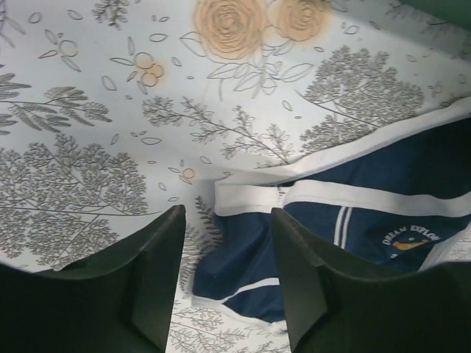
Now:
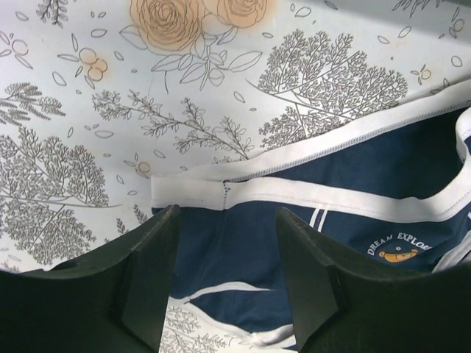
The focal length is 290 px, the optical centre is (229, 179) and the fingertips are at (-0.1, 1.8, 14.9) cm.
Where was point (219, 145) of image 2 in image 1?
[263, 150]
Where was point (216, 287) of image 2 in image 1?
[253, 285]
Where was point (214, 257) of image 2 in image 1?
[261, 258]
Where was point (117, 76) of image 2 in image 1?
[172, 82]
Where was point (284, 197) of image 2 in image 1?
[317, 197]
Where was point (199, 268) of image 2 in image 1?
[247, 267]
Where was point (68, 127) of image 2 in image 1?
[113, 134]
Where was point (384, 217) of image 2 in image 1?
[397, 211]
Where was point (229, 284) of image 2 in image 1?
[264, 281]
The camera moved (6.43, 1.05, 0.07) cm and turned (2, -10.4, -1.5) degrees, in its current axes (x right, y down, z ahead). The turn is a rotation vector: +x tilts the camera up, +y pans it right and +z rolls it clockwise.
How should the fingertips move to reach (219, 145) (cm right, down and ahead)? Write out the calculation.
In image 1: (263, 150)
Lens distortion: small
Without the rotation = (263, 150) rotated by (-2, 10.4, 1.5) degrees = (319, 161)
Parallax in x = 319 - 219 = 100 px
Pixels from centre = 319 - 229 = 90 px
Depth = (focal length * move right - pixels from centre * move ahead) / parallax = (290 * 6.43 - 90 * 0.07) / 100 = (1864.7 - 6.3) / 100 = 1858.4 / 100 = 18.6 cm
Right of the camera = (x - centre x) * depth / focal length = (219 - 229) * 18.6 / 290 = -0.6 cm
Down from the camera = (y - centre y) * depth / focal length = (145 - 179) * 18.6 / 290 = -2.2 cm
Offset = (right, down, depth) - fingertips = (-0.6, -2.2, 18.6) - (-0.1, 1.8, 14.9) = (-0.5, -4.0, 3.7) cm
Would closing now pinch that exact spot? no
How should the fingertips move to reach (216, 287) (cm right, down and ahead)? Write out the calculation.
In image 1: (253, 285)
Lens distortion: small
Without the rotation = (253, 285) rotated by (-2, 10.4, 1.5) degrees = (305, 302)
Parallax in x = 305 - 216 = 89 px
Pixels from centre = 305 - 229 = 76 px
Depth = (focal length * move right - pixels from centre * move ahead) / parallax = (290 * 6.43 - 76 * 0.07) / 89 = (1864.7 - 5.32) / 89 = 1859.38 / 89 = 20.9 cm
Right of the camera = (x - centre x) * depth / focal length = (216 - 229) * 20.9 / 290 = -0.9 cm
Down from the camera = (y - centre y) * depth / focal length = (287 - 179) * 20.9 / 290 = 7.8 cm
Offset = (right, down, depth) - fingertips = (-0.9, 7.8, 20.9) - (-0.1, 1.8, 14.9) = (-0.8, 6.0, 6.0) cm
Would closing now pinch that exact spot? no
